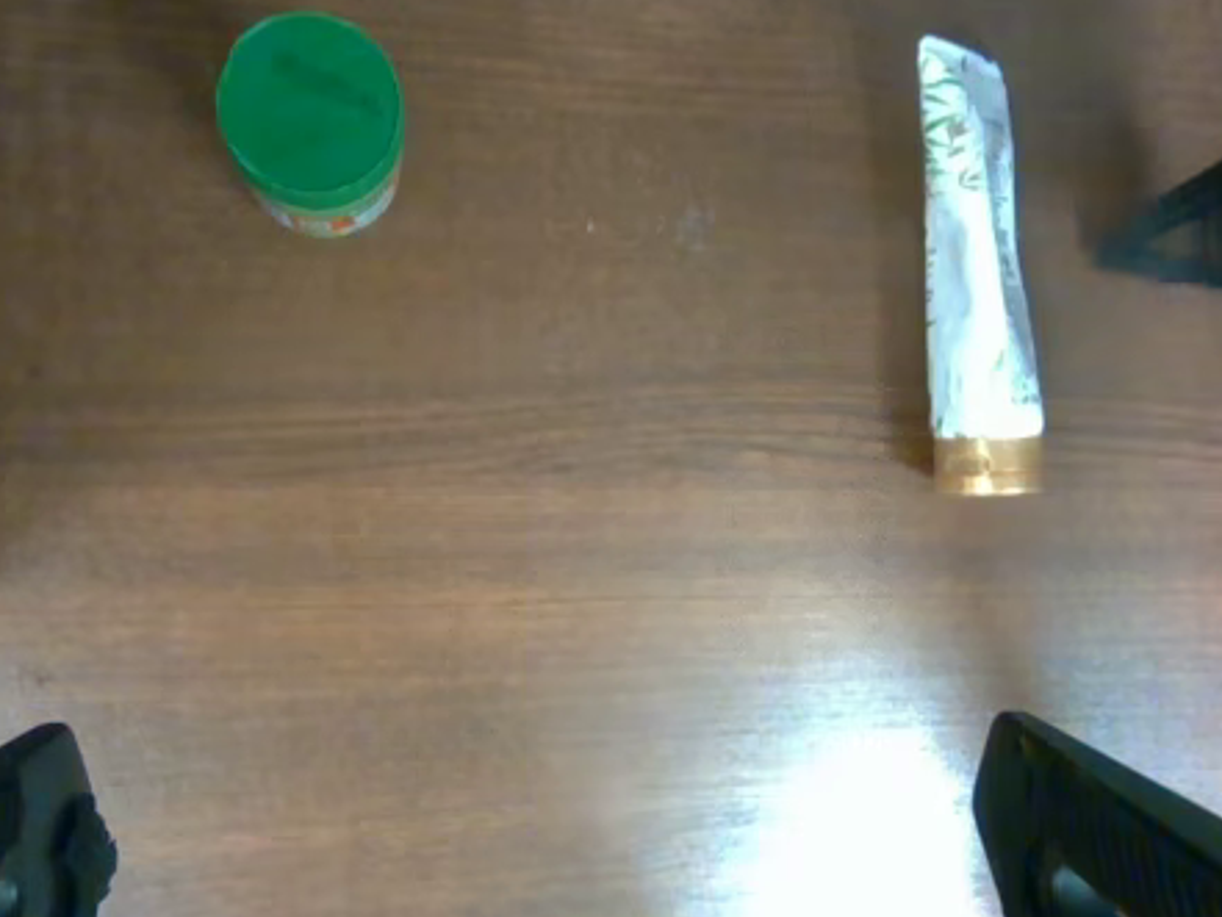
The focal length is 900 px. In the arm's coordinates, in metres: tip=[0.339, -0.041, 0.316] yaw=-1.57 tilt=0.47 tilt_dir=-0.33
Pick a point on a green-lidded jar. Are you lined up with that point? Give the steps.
Green-lidded jar: at (306, 87)
Going straight down, the gripper lands at: (422, 514)
Error right in the picture ≈ -0.045 m
Error up in the picture ≈ 0.161 m
Picture right, in the arm's axes = (cos(yaw), sin(yaw)) = (cos(-1.57), sin(-1.57)) = (0.001, -1.000)
Picture up, in the arm's axes = (-sin(yaw), cos(yaw)) = (1.000, 0.001)
Move = error right × picture right + error up × picture up = -0.045 × (0.001, -1.000) + 0.161 × (1.000, 0.001) = (0.161, 0.045) m
Target = tip + move = (0.339, -0.041) + (0.161, 0.045) = (0.500, 0.004) m
Length of the move = √(0.161² + 0.045²) = 0.167 m
Lined up (within 0.02 m)? 0.167 ≥ 0.02, so no
